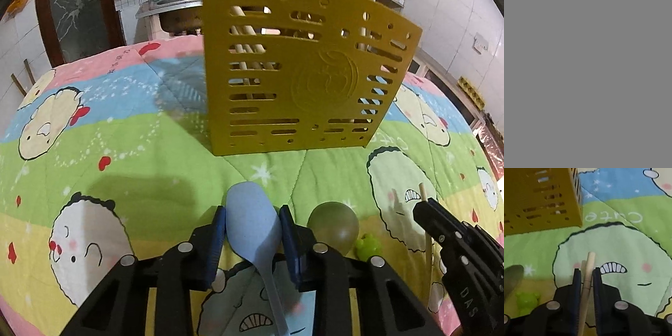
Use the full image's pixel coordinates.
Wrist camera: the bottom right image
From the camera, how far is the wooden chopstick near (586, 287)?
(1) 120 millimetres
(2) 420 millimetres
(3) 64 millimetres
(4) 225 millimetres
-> (1) 120 millimetres
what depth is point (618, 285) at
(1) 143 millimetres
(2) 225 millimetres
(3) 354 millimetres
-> (1) 143 millimetres
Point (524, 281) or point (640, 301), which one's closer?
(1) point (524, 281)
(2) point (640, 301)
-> (2) point (640, 301)
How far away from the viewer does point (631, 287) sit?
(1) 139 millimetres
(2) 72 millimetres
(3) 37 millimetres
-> (1) 139 millimetres
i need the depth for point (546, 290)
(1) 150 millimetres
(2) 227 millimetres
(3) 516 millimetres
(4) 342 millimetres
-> (1) 150 millimetres
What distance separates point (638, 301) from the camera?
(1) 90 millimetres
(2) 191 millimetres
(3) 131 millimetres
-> (3) 131 millimetres
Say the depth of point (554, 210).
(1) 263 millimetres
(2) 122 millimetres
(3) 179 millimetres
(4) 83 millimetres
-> (3) 179 millimetres
